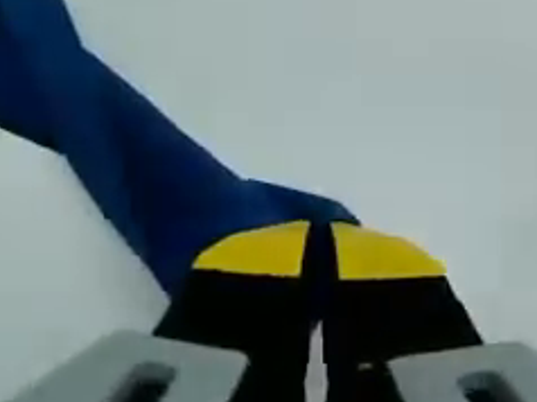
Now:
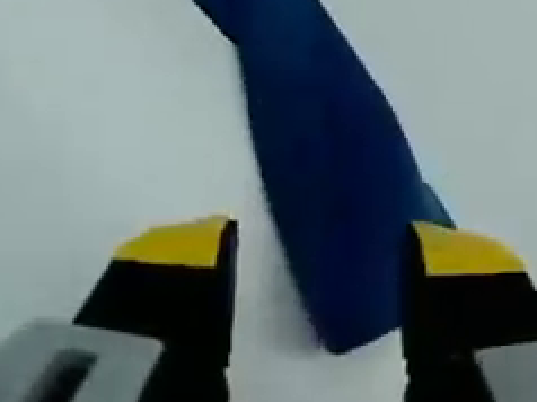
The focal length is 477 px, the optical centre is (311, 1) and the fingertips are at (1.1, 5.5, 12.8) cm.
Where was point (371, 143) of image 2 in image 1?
[181, 174]
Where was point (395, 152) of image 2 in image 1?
[208, 170]
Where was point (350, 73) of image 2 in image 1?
[144, 121]
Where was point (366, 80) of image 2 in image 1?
[159, 120]
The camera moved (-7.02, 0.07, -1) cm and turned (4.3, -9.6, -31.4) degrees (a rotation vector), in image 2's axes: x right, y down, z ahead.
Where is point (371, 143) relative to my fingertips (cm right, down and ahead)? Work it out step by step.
In image 1: (181, 174)
Lens distortion: large, but it has little effect on this depth
Without the rotation = (181, 174) rotated by (-4.3, 9.6, 31.4) degrees = (180, 134)
Disparity in x = 180 - 371 = -191 px
Pixels from centre = 180 - 311 = -131 px
Depth = (focal length · move right - pixels from centre · move ahead) / disparity = (477 · (-7.02) - (-131) · (-1)) / (-191) = (-3348.54 - 131) / (-191) = -3479.54 / (-191) = 18.2 cm
Right of the camera ≈ 2.3 cm
Down from the camera ≈ 5.6 cm
Offset = (right, down, depth) - fingertips = (2.3, 5.6, 18.2) - (1.1, 5.5, 12.8) = (1.2, 0.1, 5.4) cm
Between the fingers? no
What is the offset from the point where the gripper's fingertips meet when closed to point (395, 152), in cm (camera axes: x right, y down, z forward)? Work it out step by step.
In image 1: (208, 170)
Lens distortion: large, but it has little effect on this depth
Without the rotation = (208, 170) rotated by (-4.3, 9.6, 31.4) degrees = (203, 145)
Disparity in x = 203 - 395 = -192 px
Pixels from centre = 203 - 311 = -108 px
Depth = (focal length · move right - pixels from centre · move ahead) / disparity = (477 · (-7.02) - (-108) · (-1)) / (-192) = (-3348.54 - 108) / (-192) = -3456.54 / (-192) = 18.0 cm
Right of the camera ≈ 3.3 cm
Down from the camera ≈ 6.0 cm
Offset = (right, down, depth) - fingertips = (3.3, 6.0, 18.0) - (1.1, 5.5, 12.8) = (2.2, 0.5, 5.2) cm
Between the fingers? no
